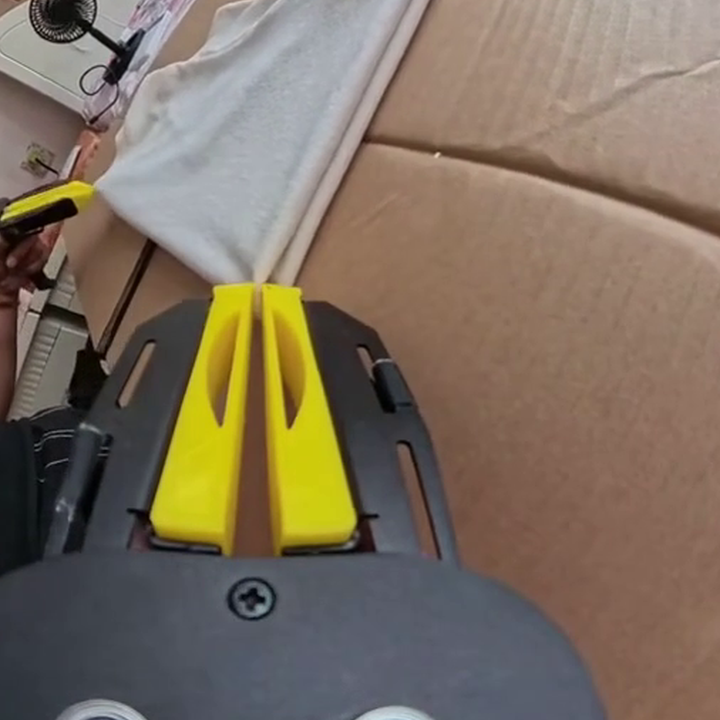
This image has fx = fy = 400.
[INFO] point-to-point distance the spot at pixel (522, 211)–the spot at pixel (101, 300) (inches): 24.6
[INFO] depth to the spot at pixel (522, 211) (inches): 8.5
[INFO] the spot at pixel (101, 300) distance to camera (inches): 21.9
[INFO] Distance (the spot at pixel (343, 117), the spot at pixel (458, 171)) (inches): 4.4
[INFO] the spot at pixel (458, 171) camera distance (inches): 9.6
[INFO] depth to the spot at pixel (512, 313) (inches): 8.3
[INFO] depth reading for the spot at pixel (343, 117) (inches): 11.1
[INFO] the spot at pixel (541, 438) z-depth (inches): 7.5
